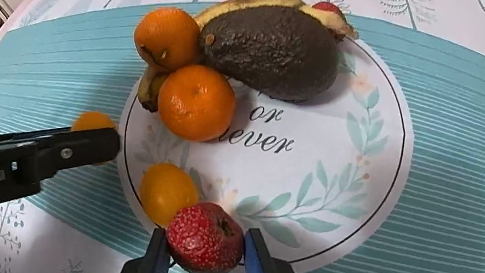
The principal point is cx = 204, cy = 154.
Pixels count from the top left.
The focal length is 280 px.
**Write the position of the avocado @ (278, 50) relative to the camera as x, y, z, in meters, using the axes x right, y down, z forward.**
(0.036, -0.057, 0.132)

